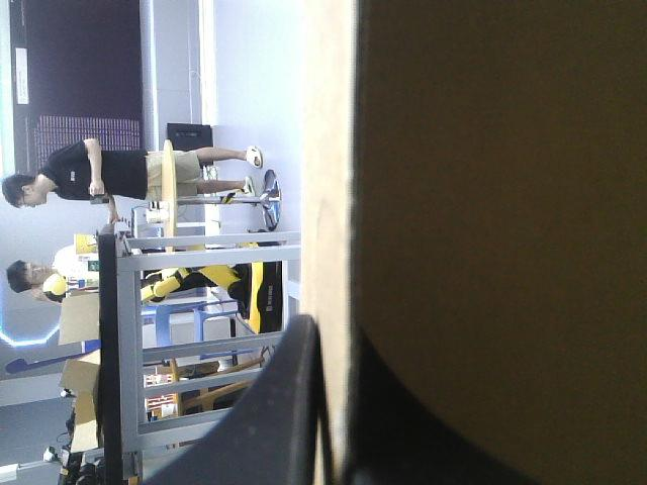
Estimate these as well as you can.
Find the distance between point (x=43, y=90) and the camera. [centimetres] Approx. 442.0 cm
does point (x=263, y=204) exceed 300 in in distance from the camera Nope
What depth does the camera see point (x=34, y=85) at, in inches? Approx. 172.8 in
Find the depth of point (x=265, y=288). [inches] Approx. 146.1 in
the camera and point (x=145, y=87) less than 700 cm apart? Yep
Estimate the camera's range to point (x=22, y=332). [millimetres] Approx. 4503 mm
